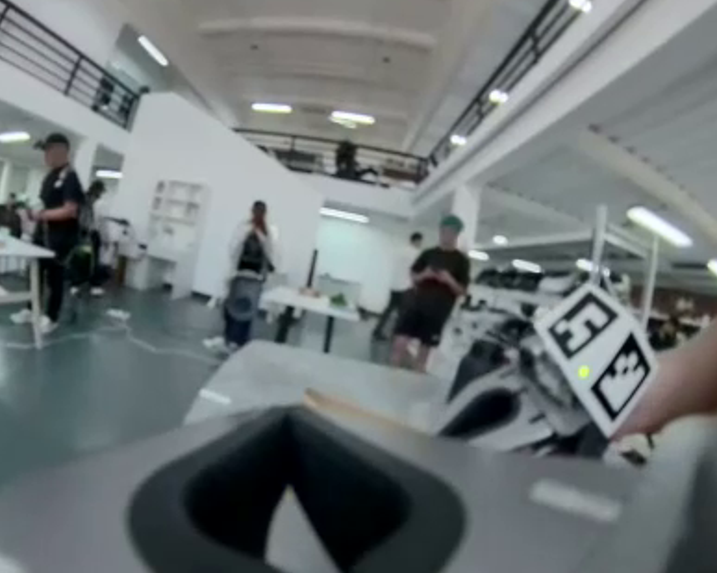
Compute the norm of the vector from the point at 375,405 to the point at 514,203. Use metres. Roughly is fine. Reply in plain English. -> The distance of the point at 375,405 from the point at 514,203 is about 4.16 metres.
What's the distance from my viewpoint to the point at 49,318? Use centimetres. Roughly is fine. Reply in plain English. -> The point at 49,318 appears at a camera distance of 139 centimetres.
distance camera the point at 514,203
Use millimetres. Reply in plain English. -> The camera is separated from the point at 514,203 by 3892 millimetres.
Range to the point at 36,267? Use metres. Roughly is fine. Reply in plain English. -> The point at 36,267 has a depth from the camera of 1.02 metres.
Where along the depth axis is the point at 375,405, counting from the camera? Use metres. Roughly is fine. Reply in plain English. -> Looking through the camera, the point at 375,405 is about 0.71 metres away.
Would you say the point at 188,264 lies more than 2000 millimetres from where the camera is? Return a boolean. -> true
